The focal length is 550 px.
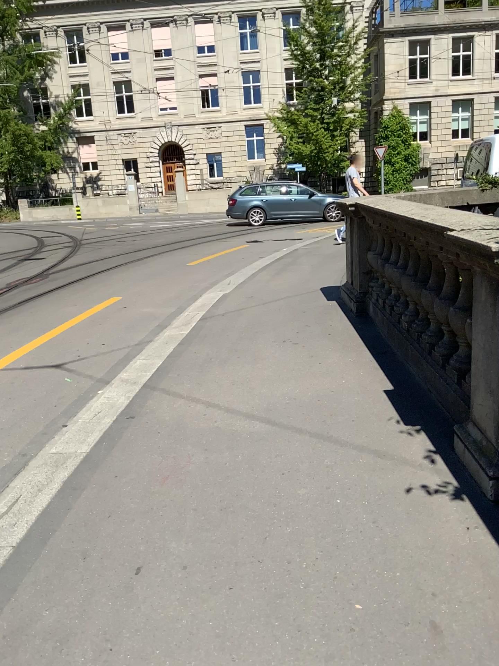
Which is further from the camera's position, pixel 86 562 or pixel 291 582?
pixel 86 562

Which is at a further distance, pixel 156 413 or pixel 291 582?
pixel 156 413

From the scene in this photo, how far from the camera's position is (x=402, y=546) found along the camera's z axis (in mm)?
2049

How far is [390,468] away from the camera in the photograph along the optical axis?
2.57 metres

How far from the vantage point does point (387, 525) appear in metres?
2.17

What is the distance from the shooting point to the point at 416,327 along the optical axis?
12.4 feet

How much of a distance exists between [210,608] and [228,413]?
5.18 ft

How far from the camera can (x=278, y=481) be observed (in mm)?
2564

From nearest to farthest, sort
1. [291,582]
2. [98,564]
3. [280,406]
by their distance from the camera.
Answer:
[291,582] → [98,564] → [280,406]

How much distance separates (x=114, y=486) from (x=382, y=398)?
1.68 metres

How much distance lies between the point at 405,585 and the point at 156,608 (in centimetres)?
84

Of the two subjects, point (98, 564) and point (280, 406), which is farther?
point (280, 406)

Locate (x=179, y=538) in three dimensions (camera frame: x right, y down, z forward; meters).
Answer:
(-0.29, 0.83, 2.22)

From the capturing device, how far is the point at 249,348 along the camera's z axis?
14.8ft

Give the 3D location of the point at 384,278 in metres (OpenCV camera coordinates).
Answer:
(1.10, -0.43, 4.52)

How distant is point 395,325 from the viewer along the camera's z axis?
4.25 metres

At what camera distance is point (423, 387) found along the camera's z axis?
11.0ft

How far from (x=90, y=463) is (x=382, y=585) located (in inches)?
63.8

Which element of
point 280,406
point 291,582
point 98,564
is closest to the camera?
point 291,582

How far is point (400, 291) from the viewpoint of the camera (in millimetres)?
4148

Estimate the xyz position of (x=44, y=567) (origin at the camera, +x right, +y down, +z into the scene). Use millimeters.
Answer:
(-794, 908, 2131)

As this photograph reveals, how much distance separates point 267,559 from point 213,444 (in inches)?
39.1

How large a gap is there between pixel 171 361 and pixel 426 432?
2102 millimetres
